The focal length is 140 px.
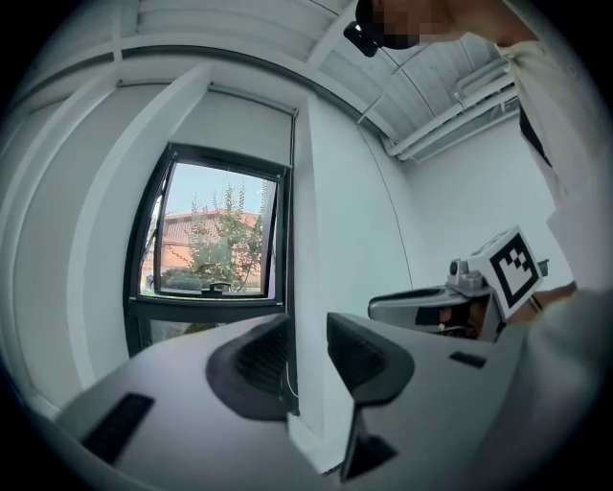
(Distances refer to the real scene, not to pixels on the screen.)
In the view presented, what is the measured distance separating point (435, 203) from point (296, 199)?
1532mm

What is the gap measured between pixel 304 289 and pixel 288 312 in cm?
15.1

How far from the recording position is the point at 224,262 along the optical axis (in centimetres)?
77.2

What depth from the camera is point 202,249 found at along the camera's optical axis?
712 millimetres

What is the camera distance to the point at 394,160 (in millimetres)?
1437

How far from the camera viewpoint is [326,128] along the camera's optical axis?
819 millimetres

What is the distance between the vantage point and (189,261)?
0.674 metres

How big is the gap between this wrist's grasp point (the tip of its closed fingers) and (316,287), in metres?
0.428

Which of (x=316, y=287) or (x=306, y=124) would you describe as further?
(x=306, y=124)

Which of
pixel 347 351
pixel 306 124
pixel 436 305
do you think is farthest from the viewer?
pixel 306 124

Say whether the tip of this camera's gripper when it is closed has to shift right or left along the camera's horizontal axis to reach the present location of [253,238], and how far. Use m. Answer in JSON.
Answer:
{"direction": "left", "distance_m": 0.334}

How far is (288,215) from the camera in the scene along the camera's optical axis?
2.539 ft

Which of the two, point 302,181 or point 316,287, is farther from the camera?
point 302,181

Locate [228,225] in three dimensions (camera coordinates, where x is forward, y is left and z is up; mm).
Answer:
(784, 458, 109)

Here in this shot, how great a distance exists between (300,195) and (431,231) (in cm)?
144.9

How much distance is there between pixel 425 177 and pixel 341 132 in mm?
1199

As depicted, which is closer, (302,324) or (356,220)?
(302,324)

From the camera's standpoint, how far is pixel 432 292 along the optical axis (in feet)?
0.488

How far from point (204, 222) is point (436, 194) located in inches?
82.86

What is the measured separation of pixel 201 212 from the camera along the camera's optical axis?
27.84 inches

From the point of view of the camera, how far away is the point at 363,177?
33.86 inches

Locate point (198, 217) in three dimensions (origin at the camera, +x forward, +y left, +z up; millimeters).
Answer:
(700, 609, 154)

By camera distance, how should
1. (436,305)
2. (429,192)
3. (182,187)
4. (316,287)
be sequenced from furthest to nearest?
(429,192) > (182,187) > (316,287) > (436,305)

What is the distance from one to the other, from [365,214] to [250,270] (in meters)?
0.747

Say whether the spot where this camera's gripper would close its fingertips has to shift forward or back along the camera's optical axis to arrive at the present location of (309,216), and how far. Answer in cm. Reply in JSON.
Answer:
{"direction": "forward", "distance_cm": 51.2}

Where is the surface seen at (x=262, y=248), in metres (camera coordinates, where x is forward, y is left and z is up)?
(0.882, 0.273, -0.028)

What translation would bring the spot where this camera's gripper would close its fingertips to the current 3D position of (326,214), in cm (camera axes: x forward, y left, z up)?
(48.5, -7.4, 18.0)
